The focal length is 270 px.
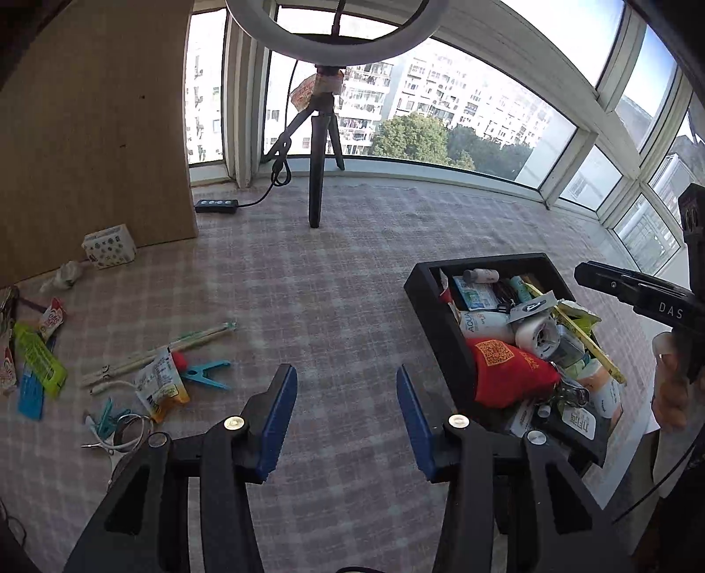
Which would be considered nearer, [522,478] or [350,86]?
[522,478]

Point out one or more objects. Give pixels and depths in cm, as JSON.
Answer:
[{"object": "snack sachet", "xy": [161, 388], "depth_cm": 19.4}, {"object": "black container", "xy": [430, 318], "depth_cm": 30.1}, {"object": "blue clothespin", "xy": [205, 373], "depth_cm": 23.1}, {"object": "checked cloth", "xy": [353, 282], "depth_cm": 33.5}, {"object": "red pouch", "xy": [511, 375], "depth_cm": 22.8}]

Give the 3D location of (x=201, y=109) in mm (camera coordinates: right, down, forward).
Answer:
(-231, -299, 300)

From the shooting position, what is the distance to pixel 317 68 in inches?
9.02

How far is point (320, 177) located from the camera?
33.7 cm

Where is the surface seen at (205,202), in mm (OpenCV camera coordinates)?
(-216, -146, 350)

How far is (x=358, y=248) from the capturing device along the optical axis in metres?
0.370

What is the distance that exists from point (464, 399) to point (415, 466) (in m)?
0.087

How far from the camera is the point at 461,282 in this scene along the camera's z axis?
1.109 ft

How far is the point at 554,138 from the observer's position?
1.645 feet

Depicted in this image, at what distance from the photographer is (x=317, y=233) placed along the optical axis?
0.371 m

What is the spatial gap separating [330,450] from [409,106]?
55.0 cm

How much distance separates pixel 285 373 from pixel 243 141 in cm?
36.9

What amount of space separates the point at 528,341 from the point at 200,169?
1.831 ft

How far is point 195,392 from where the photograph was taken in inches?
8.78

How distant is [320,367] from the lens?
0.267 meters

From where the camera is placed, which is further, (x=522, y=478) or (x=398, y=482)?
(x=398, y=482)

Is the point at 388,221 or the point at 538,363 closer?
the point at 538,363
